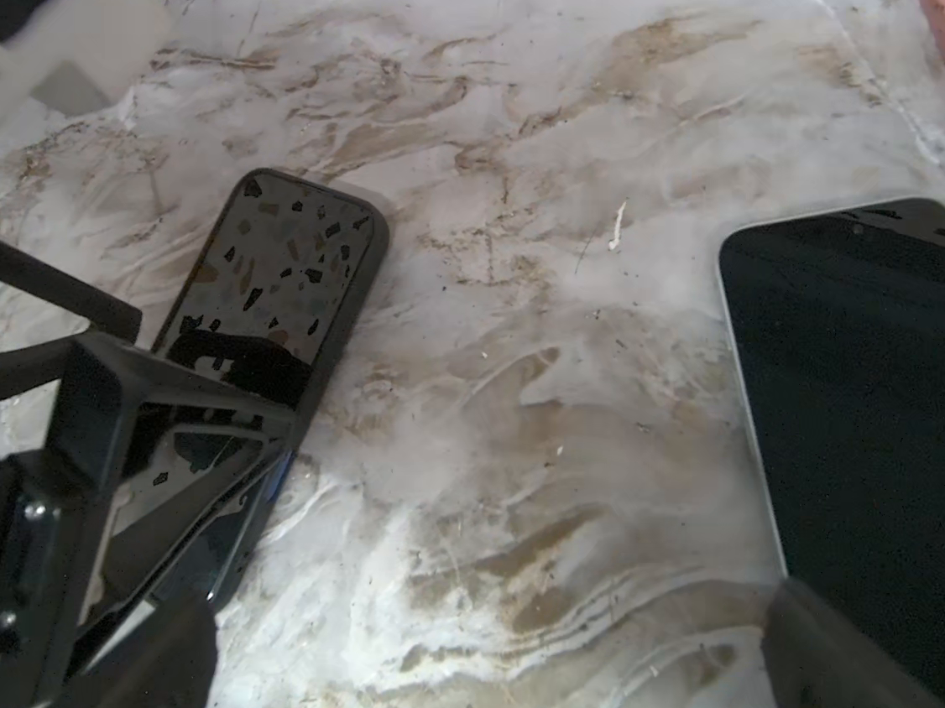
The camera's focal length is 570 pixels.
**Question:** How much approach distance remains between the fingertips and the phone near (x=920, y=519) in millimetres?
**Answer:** 44 millimeters

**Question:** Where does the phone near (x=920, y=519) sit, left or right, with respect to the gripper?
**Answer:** right

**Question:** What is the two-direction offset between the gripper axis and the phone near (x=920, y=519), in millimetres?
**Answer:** 114 millimeters to the right and 30 millimeters down

